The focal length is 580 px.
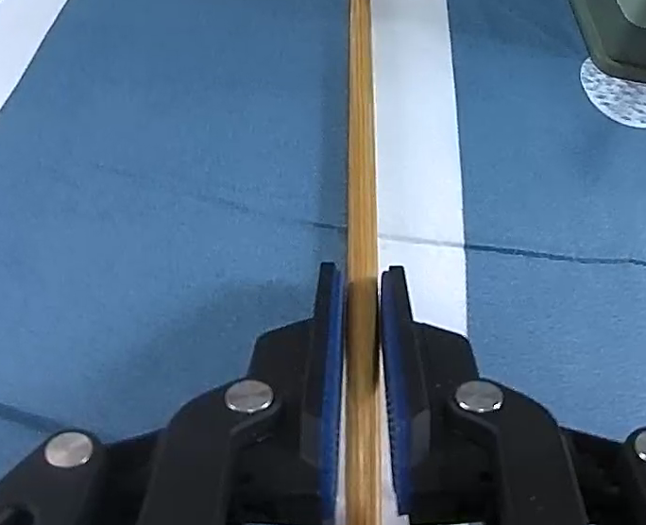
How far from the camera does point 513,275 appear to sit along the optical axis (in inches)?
5.57

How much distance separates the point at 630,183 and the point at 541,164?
1.25 inches

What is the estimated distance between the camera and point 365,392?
115 millimetres

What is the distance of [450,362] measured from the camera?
0.091 m

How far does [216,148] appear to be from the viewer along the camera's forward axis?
148mm

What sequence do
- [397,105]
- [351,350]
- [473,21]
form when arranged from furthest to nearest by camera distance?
1. [473,21]
2. [397,105]
3. [351,350]

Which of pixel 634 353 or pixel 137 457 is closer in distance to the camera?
pixel 137 457

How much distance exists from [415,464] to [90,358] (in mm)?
77

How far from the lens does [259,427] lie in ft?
0.250

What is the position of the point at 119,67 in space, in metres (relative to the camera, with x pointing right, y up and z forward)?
(-0.061, 0.055, 0.157)

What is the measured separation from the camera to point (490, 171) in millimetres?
156

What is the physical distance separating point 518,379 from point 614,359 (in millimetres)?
28

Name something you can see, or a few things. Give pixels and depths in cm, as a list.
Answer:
- wooden chopstick (360, 95): 15.4 cm

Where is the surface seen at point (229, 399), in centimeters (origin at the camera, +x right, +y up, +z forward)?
(-1.3, -2.0, 8.0)

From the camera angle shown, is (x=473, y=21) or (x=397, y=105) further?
(x=473, y=21)

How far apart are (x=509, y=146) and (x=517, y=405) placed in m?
0.104

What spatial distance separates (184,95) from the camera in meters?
0.155

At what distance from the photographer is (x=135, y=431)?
113 millimetres
